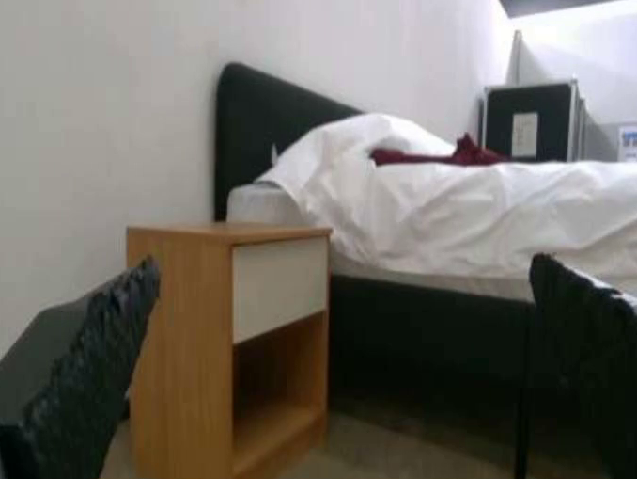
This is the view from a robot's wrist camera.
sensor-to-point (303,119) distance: 184 centimetres
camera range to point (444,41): 340 centimetres
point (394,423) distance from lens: 132 centimetres
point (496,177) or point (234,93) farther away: point (234,93)
